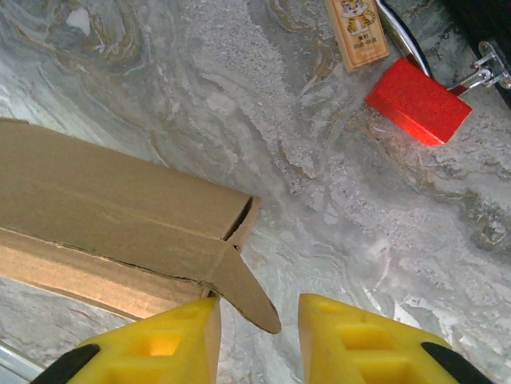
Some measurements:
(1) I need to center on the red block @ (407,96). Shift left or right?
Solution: Right.
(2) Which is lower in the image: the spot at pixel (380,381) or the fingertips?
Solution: The spot at pixel (380,381).
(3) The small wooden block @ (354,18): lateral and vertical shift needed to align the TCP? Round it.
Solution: Right: 7 centimeters / up: 9 centimeters.
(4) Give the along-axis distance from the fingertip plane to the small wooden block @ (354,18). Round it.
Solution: 18 centimeters.
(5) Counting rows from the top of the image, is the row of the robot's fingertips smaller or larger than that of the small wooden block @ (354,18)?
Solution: Larger.
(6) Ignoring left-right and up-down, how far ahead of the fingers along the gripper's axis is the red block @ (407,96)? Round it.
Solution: 15 centimeters.
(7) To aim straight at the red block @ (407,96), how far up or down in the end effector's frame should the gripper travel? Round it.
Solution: Up: 4 centimeters.
